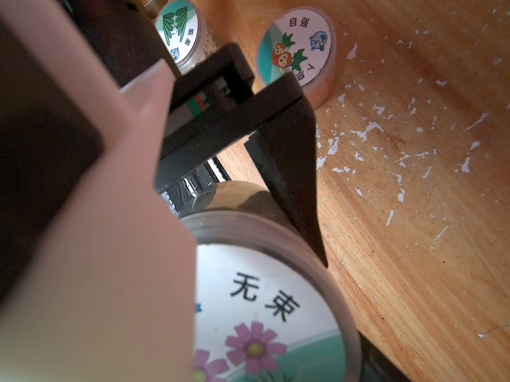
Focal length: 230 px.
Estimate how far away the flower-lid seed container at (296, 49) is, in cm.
24.8
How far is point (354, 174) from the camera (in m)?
0.296
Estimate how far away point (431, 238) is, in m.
0.265
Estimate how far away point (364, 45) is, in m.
0.282
